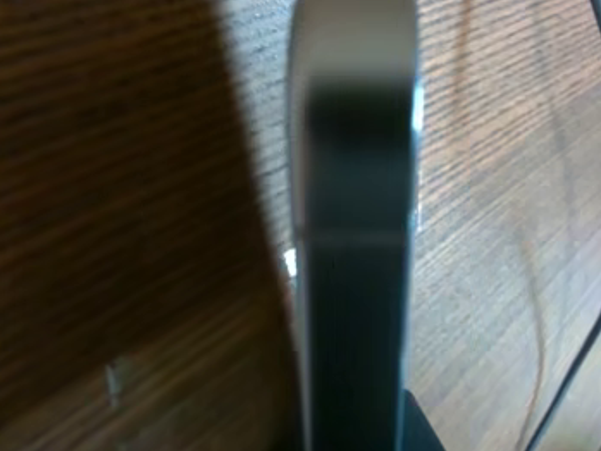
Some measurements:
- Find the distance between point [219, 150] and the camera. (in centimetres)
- Looks like 10.1 centimetres.
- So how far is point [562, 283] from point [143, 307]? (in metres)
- The distance is about 0.212 metres.
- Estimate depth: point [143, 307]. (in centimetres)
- Its depth is about 9.9 centimetres.
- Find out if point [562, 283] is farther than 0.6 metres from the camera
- no
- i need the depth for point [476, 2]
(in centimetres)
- Somewhere near 14.5 centimetres.
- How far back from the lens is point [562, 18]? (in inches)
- Somewhere near 7.1 inches.
